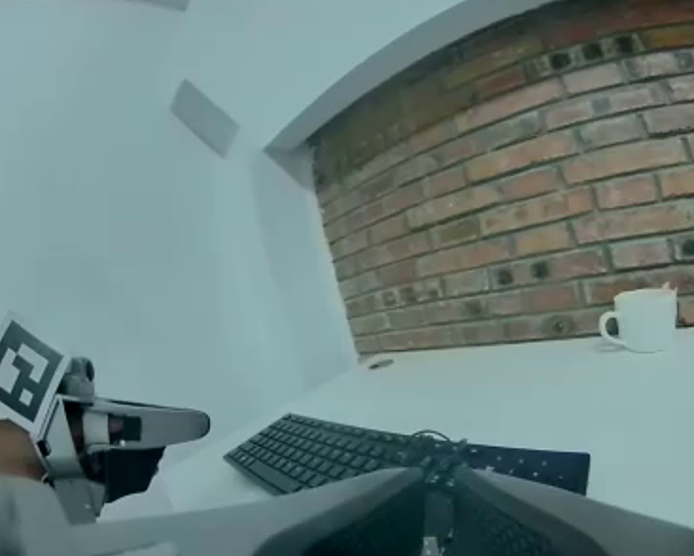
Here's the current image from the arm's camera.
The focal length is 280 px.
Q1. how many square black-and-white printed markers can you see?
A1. There is one, at the left edge.

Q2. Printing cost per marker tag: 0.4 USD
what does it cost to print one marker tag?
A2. 0.4 USD

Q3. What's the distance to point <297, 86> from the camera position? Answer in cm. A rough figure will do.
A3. Roughly 70 centimeters from the viewpoint.

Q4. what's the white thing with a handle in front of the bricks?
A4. A white mug

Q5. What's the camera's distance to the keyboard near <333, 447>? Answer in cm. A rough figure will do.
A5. Approximately 30 centimeters.

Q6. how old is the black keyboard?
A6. Can't tell the keyboard's age from a photo.

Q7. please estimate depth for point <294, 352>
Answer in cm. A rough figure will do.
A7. The depth is 79 centimeters.

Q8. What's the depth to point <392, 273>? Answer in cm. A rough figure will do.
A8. Maybe 74 centimeters.

